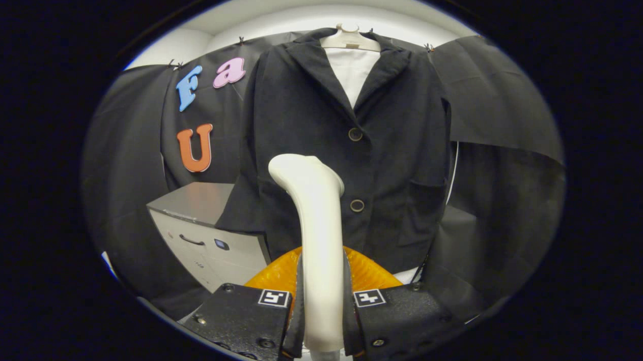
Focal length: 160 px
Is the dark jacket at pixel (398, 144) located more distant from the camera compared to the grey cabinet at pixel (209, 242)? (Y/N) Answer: N
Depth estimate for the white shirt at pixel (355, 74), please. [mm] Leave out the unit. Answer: 241
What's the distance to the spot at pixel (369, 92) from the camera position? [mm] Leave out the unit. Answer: 228
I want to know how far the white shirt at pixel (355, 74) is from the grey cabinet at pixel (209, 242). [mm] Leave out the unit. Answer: 548
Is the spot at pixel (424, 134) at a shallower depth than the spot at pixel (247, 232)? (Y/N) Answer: Y
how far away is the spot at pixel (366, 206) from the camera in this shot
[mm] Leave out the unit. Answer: 258
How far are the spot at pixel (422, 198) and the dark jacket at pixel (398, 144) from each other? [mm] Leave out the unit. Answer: 114
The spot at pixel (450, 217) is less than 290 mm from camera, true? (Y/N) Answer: N
